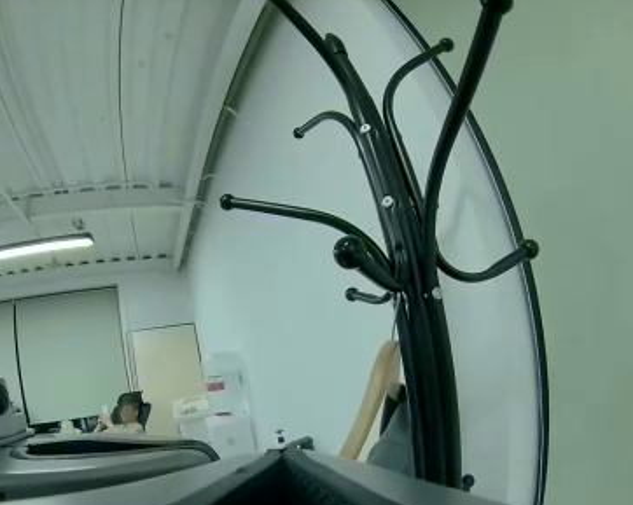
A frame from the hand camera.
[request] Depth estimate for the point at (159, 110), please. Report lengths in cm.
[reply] 161.1 cm or so.
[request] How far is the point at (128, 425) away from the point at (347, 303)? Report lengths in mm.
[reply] I'd say 2488 mm.
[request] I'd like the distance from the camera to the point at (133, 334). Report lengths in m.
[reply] About 2.906 m from the camera.
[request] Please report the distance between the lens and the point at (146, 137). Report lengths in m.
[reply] Its depth is about 1.761 m.
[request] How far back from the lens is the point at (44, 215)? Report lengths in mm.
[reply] The depth is 1710 mm.
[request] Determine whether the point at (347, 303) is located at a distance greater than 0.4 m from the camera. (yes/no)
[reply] Yes.
